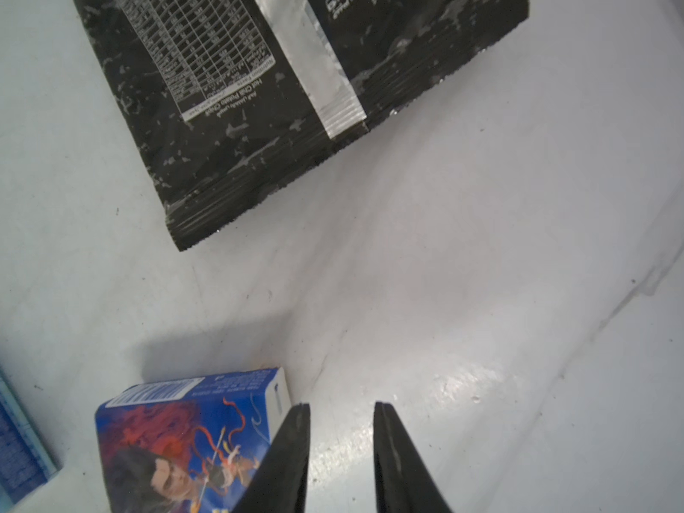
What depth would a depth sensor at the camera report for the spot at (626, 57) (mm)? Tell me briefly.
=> The spot at (626, 57) lies at roughly 121 millimeters from the camera.
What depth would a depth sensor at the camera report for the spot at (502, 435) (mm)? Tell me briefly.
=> The spot at (502, 435) lies at roughly 131 millimeters from the camera.
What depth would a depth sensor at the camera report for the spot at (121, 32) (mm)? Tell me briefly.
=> The spot at (121, 32) lies at roughly 122 millimeters from the camera.
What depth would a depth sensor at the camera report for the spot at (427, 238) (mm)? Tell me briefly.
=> The spot at (427, 238) lies at roughly 130 millimeters from the camera.
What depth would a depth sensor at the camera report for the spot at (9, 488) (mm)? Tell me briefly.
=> The spot at (9, 488) lies at roughly 130 millimeters from the camera.
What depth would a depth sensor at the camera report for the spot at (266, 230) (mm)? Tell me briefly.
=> The spot at (266, 230) lies at roughly 136 millimeters from the camera.
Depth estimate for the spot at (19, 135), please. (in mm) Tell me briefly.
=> The depth of the spot at (19, 135) is 141 millimeters.
